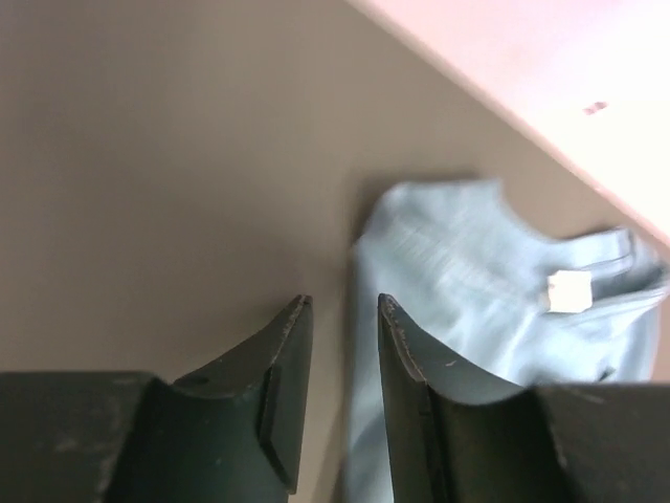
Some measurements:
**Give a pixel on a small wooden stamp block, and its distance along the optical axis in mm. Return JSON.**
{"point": null, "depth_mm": null}

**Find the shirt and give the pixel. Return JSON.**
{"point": [471, 304]}

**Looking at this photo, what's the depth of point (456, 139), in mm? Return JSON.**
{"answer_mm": 184}

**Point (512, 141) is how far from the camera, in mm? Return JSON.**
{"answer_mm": 205}

